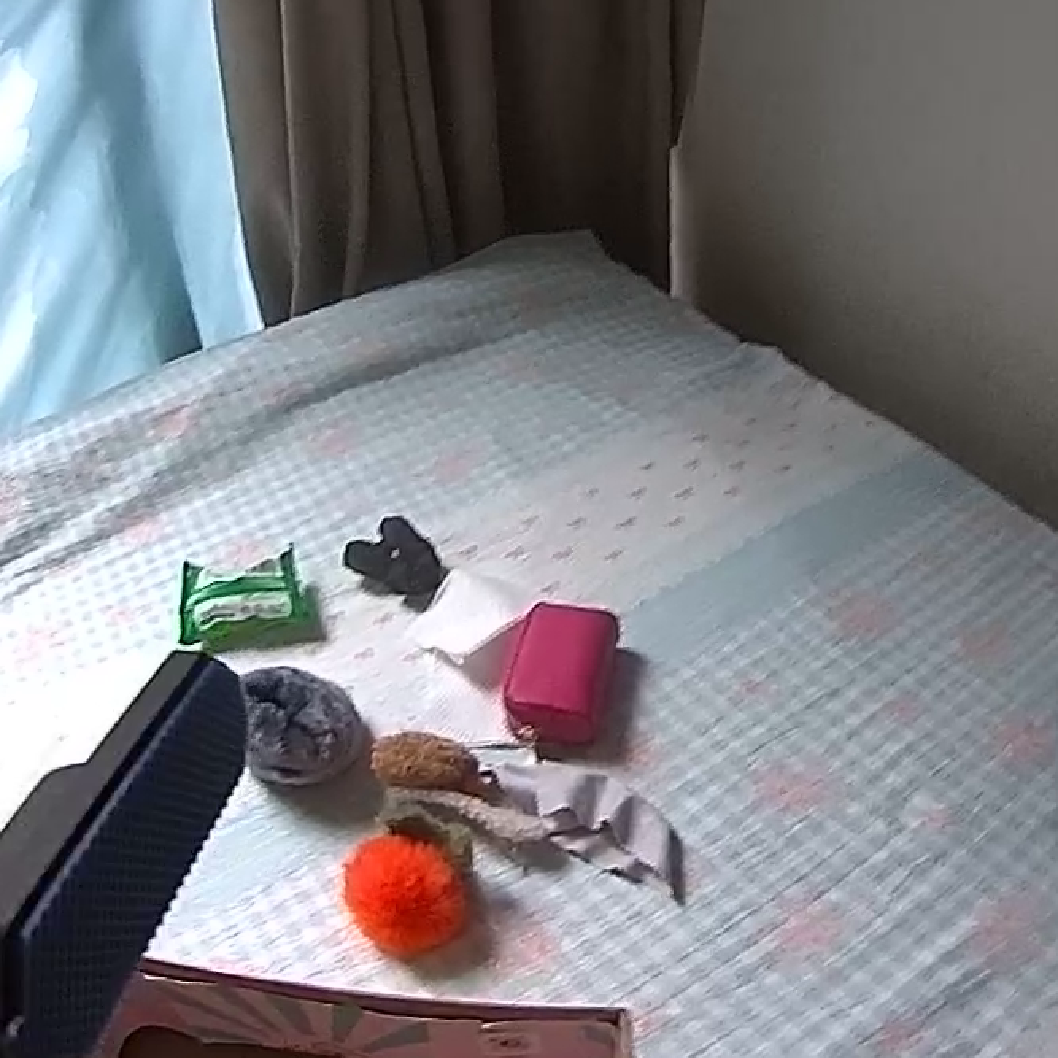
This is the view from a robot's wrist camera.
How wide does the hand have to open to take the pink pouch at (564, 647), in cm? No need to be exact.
7cm, roughly.
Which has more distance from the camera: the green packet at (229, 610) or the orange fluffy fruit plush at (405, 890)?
The more distant is the green packet.
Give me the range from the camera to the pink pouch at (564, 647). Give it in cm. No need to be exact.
It's roughly 64cm from the lens.
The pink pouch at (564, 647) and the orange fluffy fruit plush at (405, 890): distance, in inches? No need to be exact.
Best guess: 8in.
